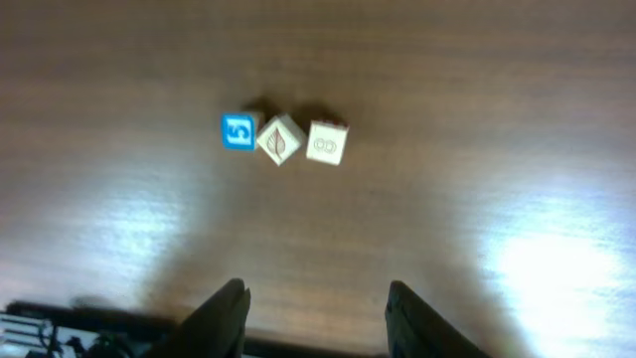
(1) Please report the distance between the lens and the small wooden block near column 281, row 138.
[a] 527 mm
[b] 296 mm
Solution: b
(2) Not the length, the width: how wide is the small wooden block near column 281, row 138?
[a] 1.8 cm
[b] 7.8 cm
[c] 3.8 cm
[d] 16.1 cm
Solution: c
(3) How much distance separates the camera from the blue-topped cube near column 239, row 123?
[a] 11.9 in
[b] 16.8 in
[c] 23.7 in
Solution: a
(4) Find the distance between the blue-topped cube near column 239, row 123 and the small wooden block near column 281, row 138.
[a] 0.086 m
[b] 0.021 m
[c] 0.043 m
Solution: c
